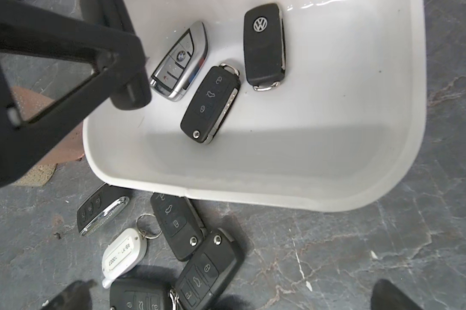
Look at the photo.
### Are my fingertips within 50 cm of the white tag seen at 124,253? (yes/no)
Yes

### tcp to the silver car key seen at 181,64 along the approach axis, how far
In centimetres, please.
20.7 cm along the approach axis.

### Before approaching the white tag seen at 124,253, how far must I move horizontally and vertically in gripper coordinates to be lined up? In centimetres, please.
The gripper should go 10.1 cm left and 13.2 cm down.

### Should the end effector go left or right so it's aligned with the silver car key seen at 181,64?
Left, judging by the image.

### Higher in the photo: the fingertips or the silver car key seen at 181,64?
The silver car key seen at 181,64 is higher in the photo.

